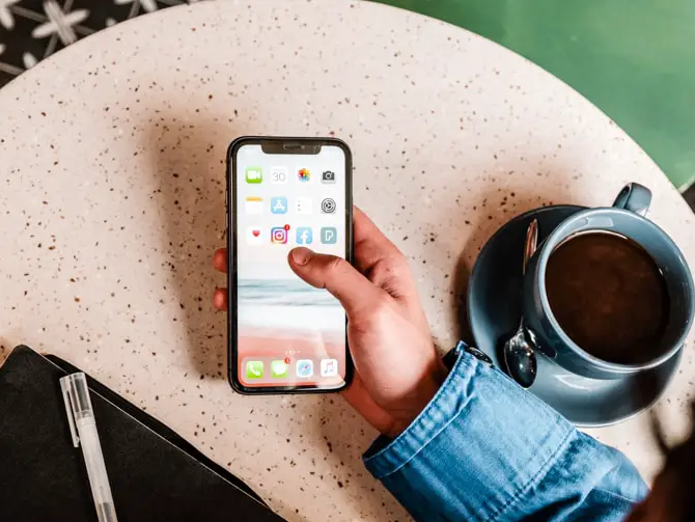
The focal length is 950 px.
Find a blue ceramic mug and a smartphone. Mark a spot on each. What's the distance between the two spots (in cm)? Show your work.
Blue ceramic mug: pixel (651, 244), depth: about 55.4 cm
Smartphone: pixel (263, 276), depth: about 58.3 cm
Gap across the image: about 22.9 cm
Depth gap = 58.3 - 55.4 = 2.9 cm
Straight-line distance = sqrt(gap across the image^2 + depth gap^2) = sqrt(22.9^2 + 2.9^2) = 23.1 cm
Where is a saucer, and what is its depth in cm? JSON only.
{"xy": [550, 376], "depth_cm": 58.0}
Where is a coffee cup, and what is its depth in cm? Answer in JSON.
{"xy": [578, 339], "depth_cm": 57.7}
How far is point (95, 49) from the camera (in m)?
0.60
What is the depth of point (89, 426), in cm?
55.3
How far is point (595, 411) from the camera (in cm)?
57.4
